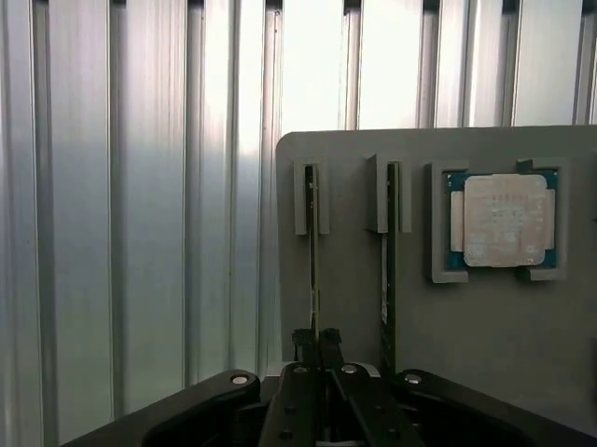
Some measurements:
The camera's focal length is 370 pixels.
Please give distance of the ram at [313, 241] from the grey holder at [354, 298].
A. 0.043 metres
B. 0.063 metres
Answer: A
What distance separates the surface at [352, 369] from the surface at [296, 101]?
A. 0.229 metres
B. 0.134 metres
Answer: B
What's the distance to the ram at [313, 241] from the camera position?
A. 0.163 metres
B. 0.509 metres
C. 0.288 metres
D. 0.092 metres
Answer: A
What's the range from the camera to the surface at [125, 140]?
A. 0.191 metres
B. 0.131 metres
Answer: A
